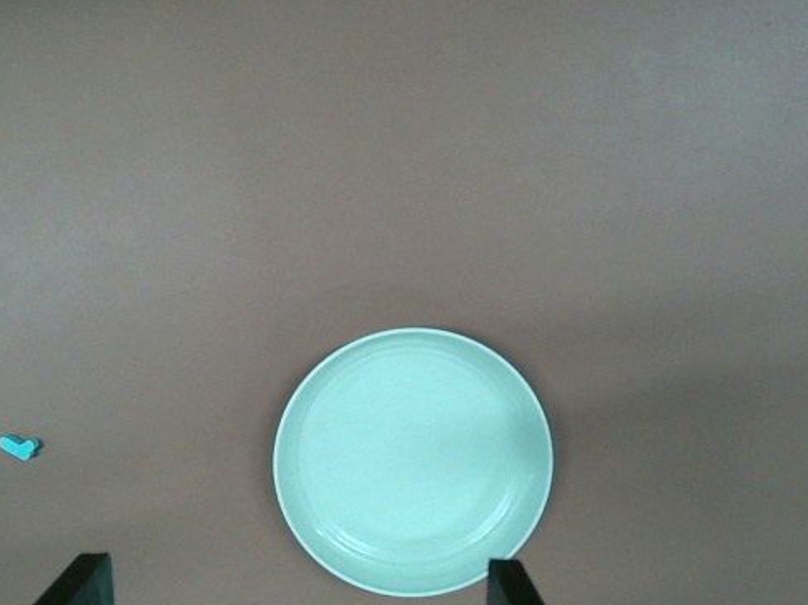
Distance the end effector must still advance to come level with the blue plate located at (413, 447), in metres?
0.305 m
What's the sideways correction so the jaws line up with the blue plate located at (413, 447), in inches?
Right 2.4 in
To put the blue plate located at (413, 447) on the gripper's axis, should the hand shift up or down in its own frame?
Down
